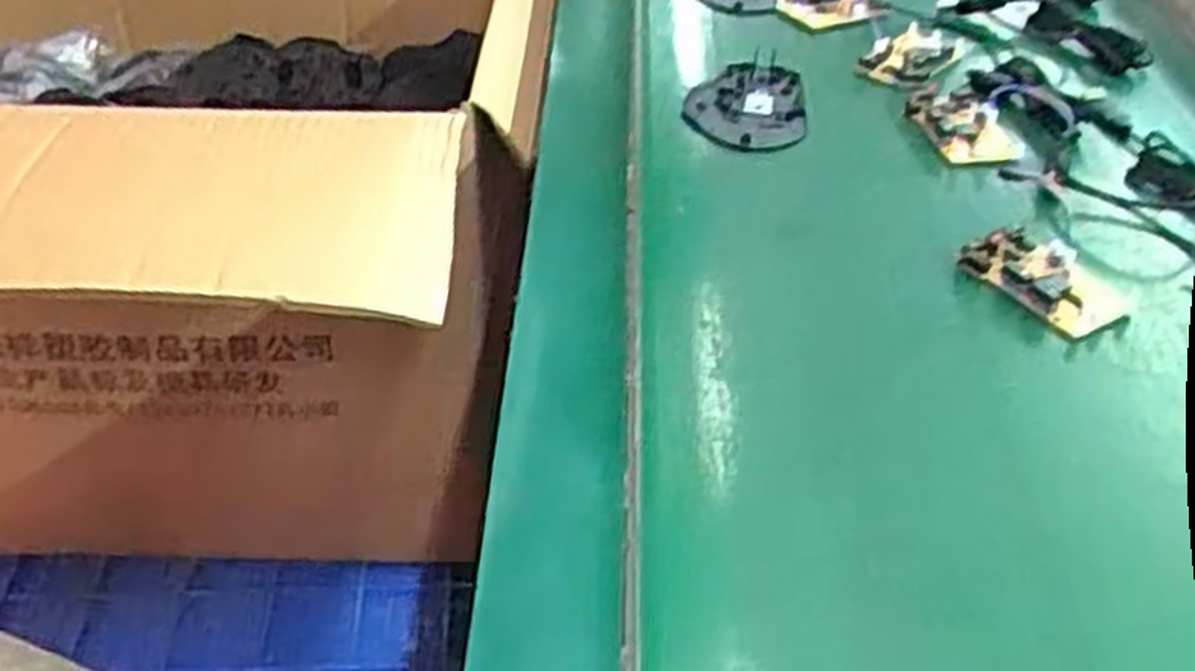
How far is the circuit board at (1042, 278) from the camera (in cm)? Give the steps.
Endpoints: (981, 238), (1113, 324)
Actual size: about 8.0 cm
Apparent size = sqrt((1113 - 981)^2 + (324 - 238)^2) = 158 px
Focal length: about 1140 px
Distance = focal length * actual size / apparent size = 1140 * 8.0 / 158 = 57.7 cm
